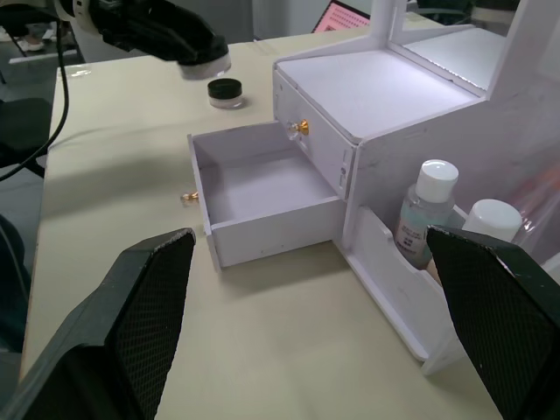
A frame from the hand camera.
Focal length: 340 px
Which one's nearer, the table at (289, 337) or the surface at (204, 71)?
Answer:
The table at (289, 337).
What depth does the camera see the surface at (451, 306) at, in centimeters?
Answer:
9.1 centimeters.
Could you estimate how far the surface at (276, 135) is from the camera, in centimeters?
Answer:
39.1 centimeters.
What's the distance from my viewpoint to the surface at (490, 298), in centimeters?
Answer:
7.4 centimeters.
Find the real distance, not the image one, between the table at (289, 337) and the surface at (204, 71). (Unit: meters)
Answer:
0.259 meters.
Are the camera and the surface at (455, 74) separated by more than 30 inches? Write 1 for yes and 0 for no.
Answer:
0
